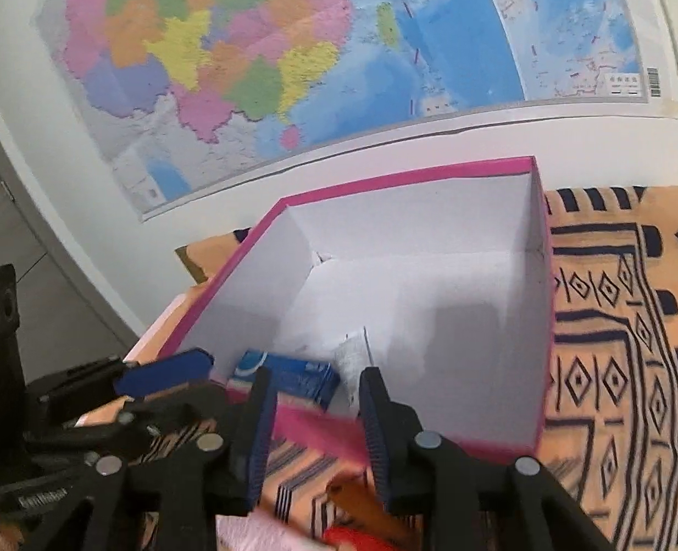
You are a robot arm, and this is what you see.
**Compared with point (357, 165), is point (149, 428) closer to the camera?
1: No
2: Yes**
2

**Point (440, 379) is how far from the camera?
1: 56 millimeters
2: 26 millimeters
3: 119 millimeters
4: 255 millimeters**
4

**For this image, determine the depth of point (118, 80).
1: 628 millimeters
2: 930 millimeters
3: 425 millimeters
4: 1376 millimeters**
3

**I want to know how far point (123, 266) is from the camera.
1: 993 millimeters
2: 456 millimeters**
1

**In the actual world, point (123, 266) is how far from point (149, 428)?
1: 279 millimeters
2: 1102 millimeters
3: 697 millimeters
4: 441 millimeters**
2

